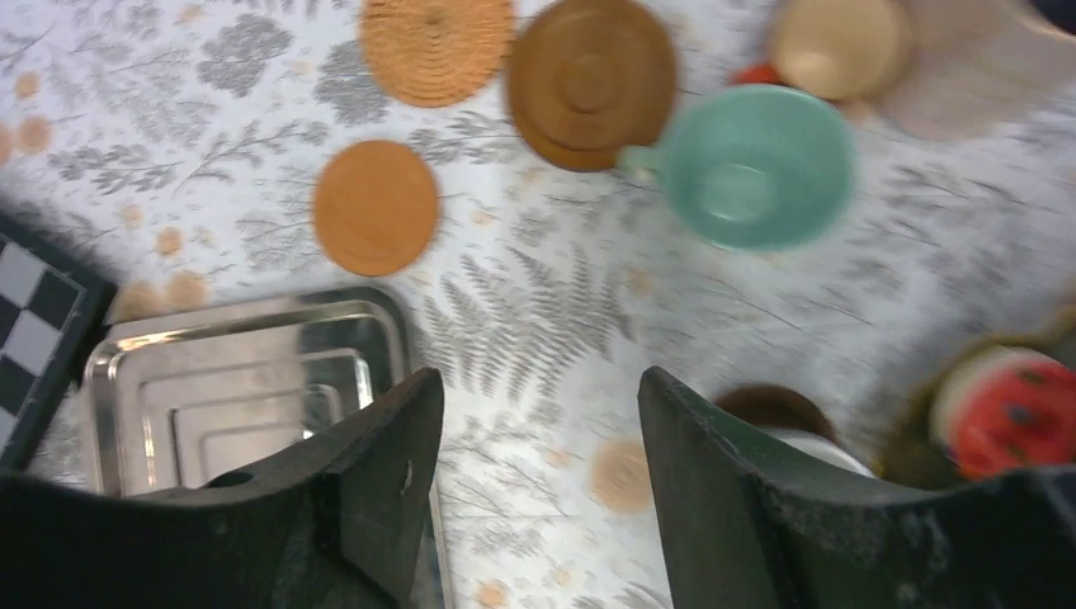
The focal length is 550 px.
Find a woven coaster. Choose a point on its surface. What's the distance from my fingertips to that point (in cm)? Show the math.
Where the fingertips would meet: at (540, 378), depth ≈ 14.9 cm
Woven coaster: at (435, 41), depth ≈ 35.9 cm
Forward = object depth − fingertip depth = 35.9 − 14.9 = 21.0 cm
Right of the fingertips ≈ -7.0 cm
Down from the fingertips ≈ -19.6 cm
Distance = √(forward² + right² + down²) = √(21.0² + (-7.0)² + (-19.6)²) = 29.6 cm
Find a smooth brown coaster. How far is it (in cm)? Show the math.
Pixel: (374, 190)
Edges: (375, 141), (375, 275)
Span in pixels = 275 − 141 = 134 px
Actual span ≈ 8.9 cm
Depth = focal length × actual span / span in pixels = 550 × 8.9 / 134 = 36.5 cm
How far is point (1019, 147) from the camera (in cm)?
30.8
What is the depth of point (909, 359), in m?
0.32
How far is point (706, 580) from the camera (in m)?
0.09
